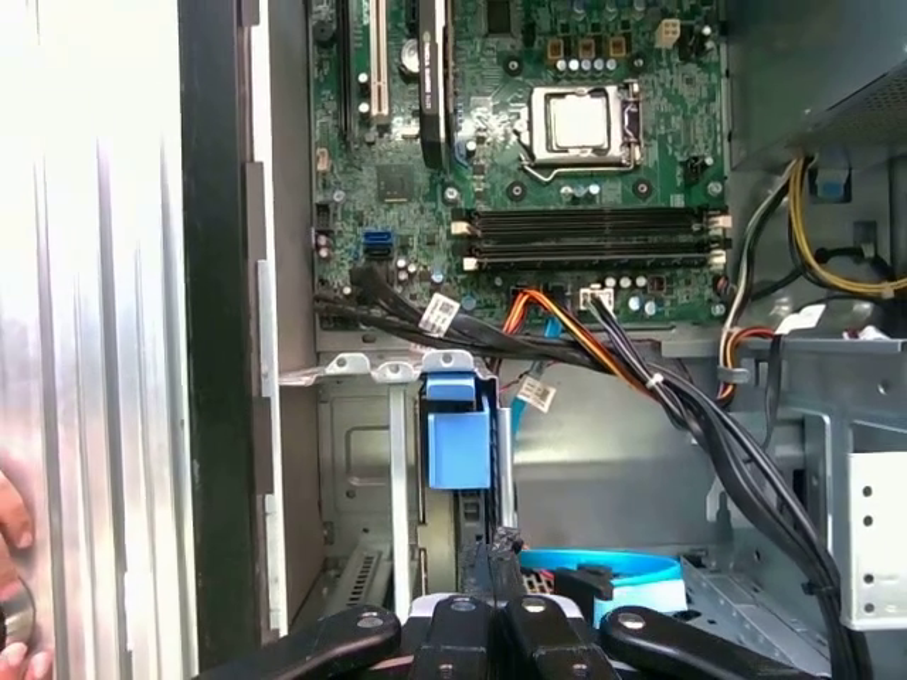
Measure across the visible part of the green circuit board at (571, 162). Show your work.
Actual size ~ 24.6 cm
Edges: (313, 162), (724, 162)
Size in pixels = 724 - 313 = 411 px
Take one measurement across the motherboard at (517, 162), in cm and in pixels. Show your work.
Actual size ~ 24.6 cm
Edges: (313, 162), (724, 162)
Size in pixels = 724 - 313 = 411 px
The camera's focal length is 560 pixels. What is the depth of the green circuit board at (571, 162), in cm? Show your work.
Distance = focal length * actual size / size in pixels = 560 * 24.6 / 411 = 33.5 cm
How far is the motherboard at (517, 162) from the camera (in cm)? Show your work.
Distance = focal length * actual size / size in pixels = 560 * 24.6 / 411 = 33.5 cm
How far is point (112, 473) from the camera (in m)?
0.349
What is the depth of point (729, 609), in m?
0.279
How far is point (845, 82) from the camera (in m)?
0.243
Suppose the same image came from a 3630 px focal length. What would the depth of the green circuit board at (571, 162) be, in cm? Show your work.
Distance = focal length * actual size / size in pixels = 3630 * 24.6 / 411 = 217.3 cm
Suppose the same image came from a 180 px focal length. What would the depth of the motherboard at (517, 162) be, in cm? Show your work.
Distance = focal length * actual size / size in pixels = 180 * 24.6 / 411 = 10.8 cm
